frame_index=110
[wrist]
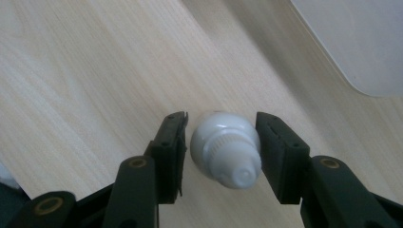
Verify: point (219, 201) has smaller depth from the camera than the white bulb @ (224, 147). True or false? False
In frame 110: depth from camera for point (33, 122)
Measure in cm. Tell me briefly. Somewhere near 13.4 cm.
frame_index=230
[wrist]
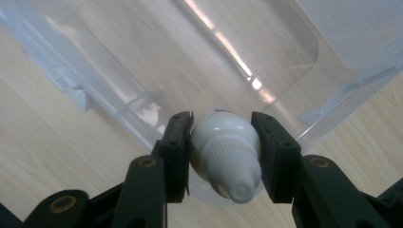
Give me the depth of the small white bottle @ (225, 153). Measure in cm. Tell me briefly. 7.4 cm or so.
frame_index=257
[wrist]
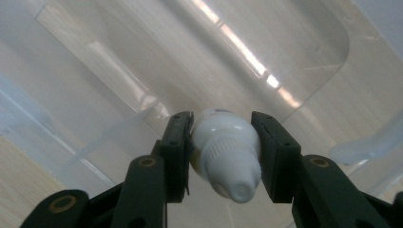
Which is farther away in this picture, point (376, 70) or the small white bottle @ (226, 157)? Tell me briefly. The farther one is point (376, 70).
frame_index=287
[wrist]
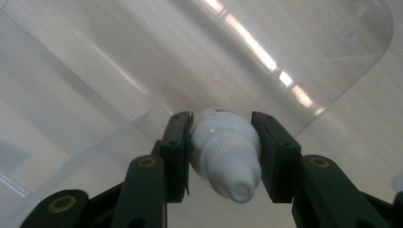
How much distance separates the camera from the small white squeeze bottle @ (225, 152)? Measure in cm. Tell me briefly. It's about 7.3 cm away.
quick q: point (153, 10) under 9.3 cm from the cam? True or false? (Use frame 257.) False
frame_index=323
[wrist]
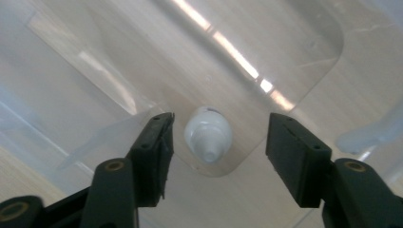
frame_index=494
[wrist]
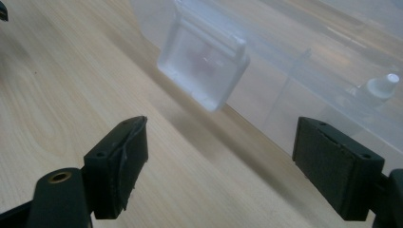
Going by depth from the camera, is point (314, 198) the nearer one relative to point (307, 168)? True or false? False
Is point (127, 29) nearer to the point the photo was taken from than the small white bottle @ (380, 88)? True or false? False
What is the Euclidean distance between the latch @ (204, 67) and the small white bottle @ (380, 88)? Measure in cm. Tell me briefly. roughly 11.5 cm
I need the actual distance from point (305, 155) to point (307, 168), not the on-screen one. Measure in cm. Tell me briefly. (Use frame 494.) The distance is about 0.6 cm.
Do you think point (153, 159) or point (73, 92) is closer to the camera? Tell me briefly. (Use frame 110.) I'd say point (153, 159).
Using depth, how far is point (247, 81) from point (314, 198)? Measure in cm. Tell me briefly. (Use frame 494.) 11.3 cm or so.
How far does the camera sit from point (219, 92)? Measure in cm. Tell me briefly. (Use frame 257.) Depth: 18.1 cm.
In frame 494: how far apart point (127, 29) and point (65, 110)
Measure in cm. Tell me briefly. Approximately 12.9 cm.
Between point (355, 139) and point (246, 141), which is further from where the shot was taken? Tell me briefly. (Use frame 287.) Point (355, 139) is deeper.
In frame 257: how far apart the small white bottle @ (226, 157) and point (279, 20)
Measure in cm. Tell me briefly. That's roughly 14.5 cm.
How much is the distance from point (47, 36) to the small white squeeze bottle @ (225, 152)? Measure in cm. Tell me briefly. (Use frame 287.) It's about 15.2 cm.
